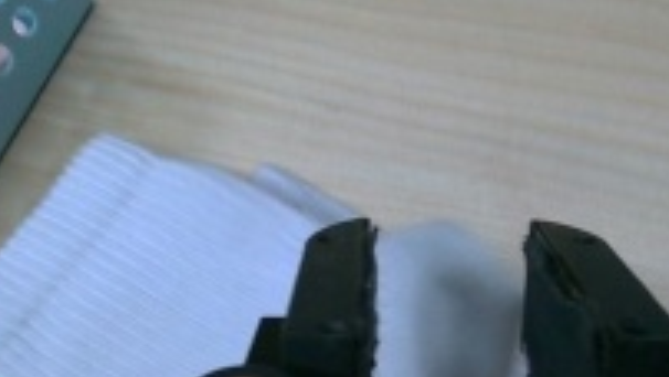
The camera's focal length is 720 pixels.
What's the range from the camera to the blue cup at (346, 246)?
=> I can't spot any blue cup.
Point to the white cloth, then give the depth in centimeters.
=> (114, 286), 18.9 cm
